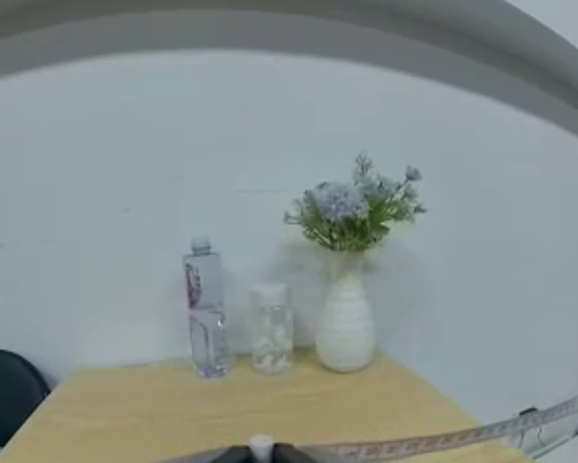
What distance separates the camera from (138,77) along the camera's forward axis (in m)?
0.508

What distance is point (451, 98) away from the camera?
67.8 cm

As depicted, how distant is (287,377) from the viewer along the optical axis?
0.449 metres

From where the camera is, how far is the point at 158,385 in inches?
16.15

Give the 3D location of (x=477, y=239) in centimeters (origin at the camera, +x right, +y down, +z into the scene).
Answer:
(45.0, 0.4, 68.5)

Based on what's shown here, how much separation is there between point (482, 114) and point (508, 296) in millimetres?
462

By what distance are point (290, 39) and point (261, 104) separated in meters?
0.156

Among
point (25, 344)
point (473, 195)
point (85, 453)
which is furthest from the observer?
point (473, 195)

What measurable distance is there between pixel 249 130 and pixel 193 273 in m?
0.284

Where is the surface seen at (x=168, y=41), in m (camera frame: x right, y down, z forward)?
(-0.213, -0.367, 0.524)

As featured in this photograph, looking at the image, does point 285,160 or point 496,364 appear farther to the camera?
point 496,364

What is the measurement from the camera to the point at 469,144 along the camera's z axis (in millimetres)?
686

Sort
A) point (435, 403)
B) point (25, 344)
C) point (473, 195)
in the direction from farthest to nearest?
1. point (473, 195)
2. point (25, 344)
3. point (435, 403)

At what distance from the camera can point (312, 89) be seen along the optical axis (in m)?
0.590

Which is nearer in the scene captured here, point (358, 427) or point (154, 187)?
point (358, 427)

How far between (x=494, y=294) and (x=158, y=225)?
79.1 cm

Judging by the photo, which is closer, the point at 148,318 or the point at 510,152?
the point at 148,318

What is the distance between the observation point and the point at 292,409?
0.355m

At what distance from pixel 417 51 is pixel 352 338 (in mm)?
646

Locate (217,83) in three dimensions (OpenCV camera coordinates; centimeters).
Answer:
(-12.5, -27.5, 54.5)

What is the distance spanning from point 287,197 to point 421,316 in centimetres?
39.2

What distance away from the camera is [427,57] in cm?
66.5

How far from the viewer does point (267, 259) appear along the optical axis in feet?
1.822
